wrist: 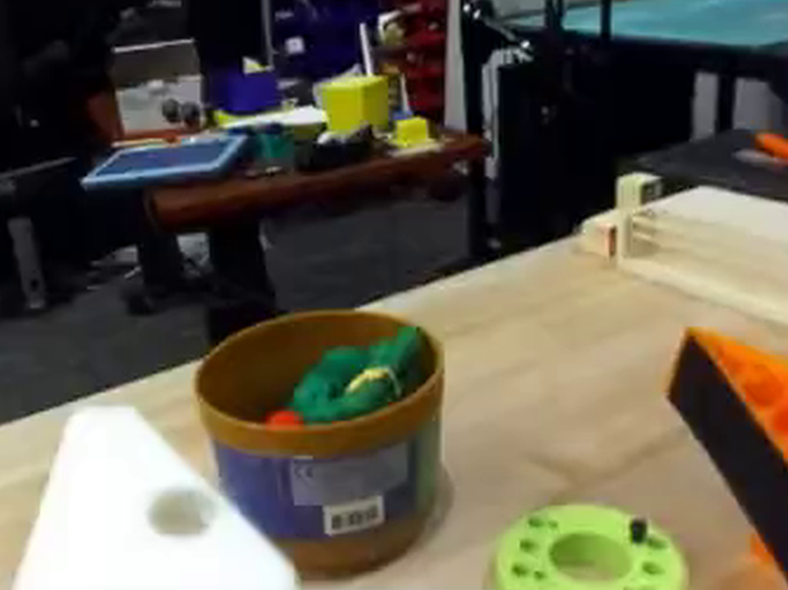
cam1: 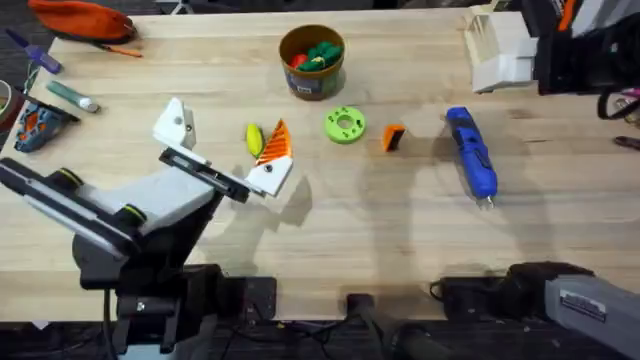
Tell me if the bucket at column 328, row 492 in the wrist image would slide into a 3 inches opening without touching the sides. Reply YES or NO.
NO.

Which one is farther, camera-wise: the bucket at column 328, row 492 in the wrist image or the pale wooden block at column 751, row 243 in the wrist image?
The pale wooden block.

